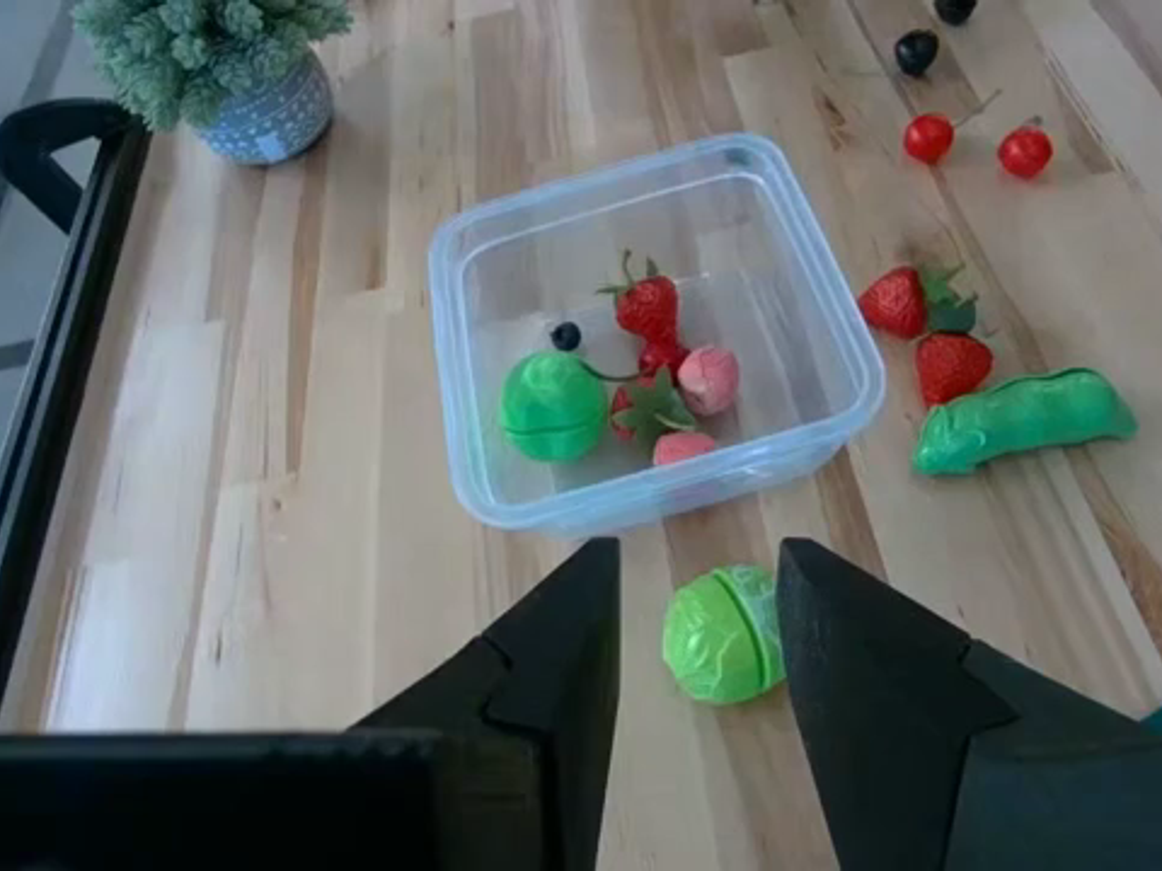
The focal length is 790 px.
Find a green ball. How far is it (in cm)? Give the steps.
Location: (725, 635)
Opposite edges: (714, 570), (729, 702)
Size in the image = √((729 - 714)² + (702 - 570)²) = 133 px
Real size ≈ 4.9 cm
Distance from the camera = focal length × real size / size in the image = 790 × 4.9 / 133 = 29.1 cm
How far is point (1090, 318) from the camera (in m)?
0.374
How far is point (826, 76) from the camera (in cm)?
49.3
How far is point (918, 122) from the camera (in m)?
0.431
